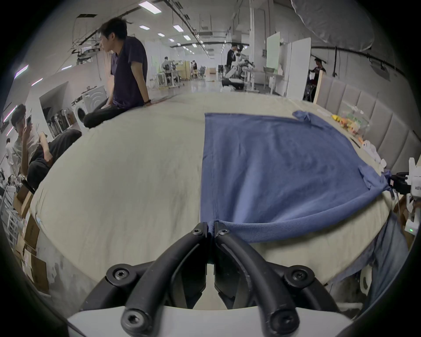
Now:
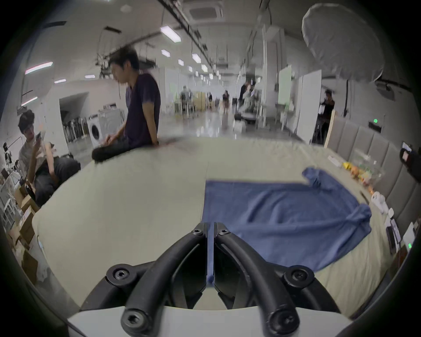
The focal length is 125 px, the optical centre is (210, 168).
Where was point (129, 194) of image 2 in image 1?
[129, 136]
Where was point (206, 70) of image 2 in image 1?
[189, 39]
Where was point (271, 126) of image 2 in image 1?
[260, 90]
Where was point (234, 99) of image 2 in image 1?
[220, 66]
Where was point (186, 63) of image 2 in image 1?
[167, 35]
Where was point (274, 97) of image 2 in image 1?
[262, 62]
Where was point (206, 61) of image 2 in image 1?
[189, 30]
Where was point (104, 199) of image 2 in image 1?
[104, 148]
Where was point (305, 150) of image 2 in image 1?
[294, 102]
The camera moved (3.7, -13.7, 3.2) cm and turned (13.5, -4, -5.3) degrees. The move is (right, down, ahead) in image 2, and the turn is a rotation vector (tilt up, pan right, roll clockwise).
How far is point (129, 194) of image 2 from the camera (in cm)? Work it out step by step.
Same point in image 1: (129, 136)
Lens distortion: too large to triangulate
Estimated depth ≈ 37.6 cm
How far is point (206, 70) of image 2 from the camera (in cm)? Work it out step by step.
Same point in image 1: (189, 39)
Lens distortion: too large to triangulate
Estimated depth ≈ 533.5 cm
